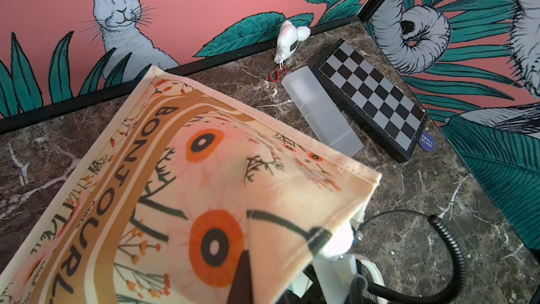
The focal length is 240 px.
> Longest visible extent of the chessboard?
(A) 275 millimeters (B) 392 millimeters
A
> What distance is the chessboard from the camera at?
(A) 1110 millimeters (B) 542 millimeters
B
